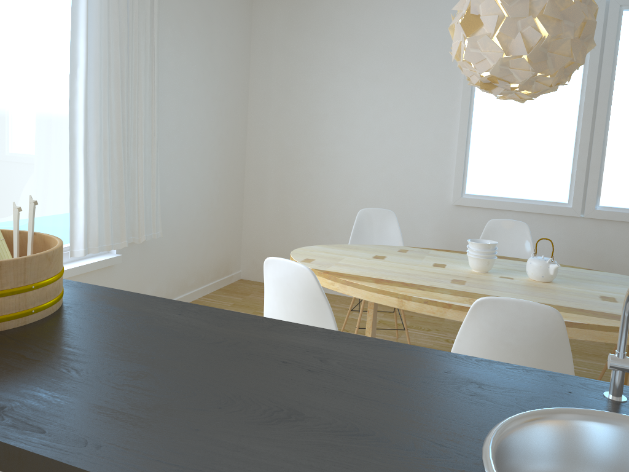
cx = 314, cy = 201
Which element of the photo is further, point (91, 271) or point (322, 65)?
point (322, 65)

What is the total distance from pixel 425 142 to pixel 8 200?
299 cm

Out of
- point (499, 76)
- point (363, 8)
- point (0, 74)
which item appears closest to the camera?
point (499, 76)

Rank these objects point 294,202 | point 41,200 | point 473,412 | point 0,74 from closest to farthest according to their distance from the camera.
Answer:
1. point 473,412
2. point 0,74
3. point 41,200
4. point 294,202

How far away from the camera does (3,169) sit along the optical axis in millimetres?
2760

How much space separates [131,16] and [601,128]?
328 centimetres

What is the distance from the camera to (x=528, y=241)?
11.6 feet

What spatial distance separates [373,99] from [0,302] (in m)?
3.80

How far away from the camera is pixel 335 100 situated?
464cm

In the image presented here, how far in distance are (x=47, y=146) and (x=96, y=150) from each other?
0.25 m

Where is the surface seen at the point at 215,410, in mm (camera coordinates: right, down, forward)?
(-145, 306, 795)

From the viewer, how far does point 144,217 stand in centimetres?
350

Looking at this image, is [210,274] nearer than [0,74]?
No

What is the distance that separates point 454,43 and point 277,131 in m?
2.52

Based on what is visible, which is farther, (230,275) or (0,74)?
(230,275)

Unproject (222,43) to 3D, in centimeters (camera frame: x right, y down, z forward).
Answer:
(-75, -129, 442)

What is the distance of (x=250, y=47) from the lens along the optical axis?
487 centimetres

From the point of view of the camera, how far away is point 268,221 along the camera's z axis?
4963mm

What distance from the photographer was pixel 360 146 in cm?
460

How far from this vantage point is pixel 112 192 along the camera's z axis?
3233 mm

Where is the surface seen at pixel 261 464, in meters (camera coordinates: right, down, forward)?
(-0.07, 0.32, 0.67)

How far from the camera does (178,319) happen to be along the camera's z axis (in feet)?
3.83

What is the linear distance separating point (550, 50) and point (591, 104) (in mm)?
1948
